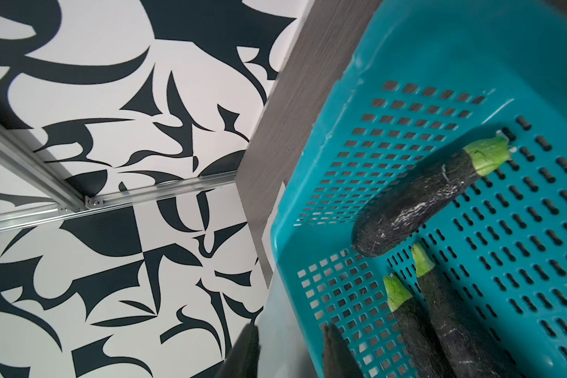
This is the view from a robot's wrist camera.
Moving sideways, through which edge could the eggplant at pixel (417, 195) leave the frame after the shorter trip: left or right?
right

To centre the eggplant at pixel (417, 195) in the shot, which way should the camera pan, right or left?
right

